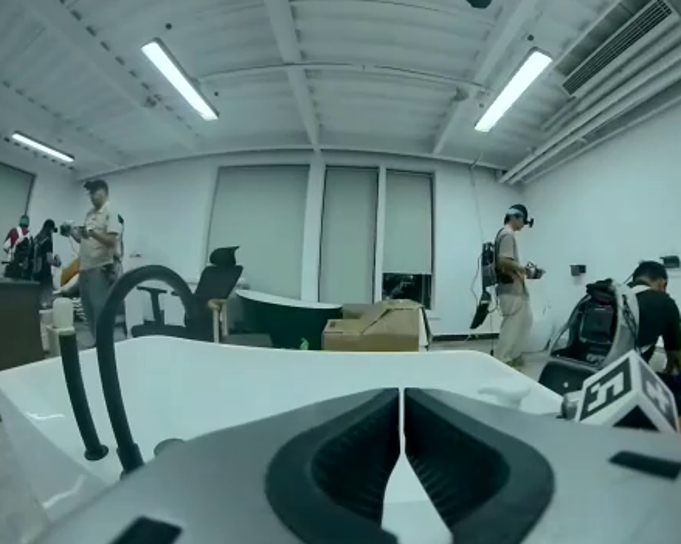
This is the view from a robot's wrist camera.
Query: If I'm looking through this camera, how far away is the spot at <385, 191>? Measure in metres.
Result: 3.27m
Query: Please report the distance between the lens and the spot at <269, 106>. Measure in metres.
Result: 2.57m
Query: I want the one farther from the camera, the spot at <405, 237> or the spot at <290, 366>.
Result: the spot at <405, 237>
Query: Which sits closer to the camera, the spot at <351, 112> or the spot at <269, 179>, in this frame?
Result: the spot at <351, 112>
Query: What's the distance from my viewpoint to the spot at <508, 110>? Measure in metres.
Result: 1.93m
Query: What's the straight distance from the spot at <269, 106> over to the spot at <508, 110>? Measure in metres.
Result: 2.89m
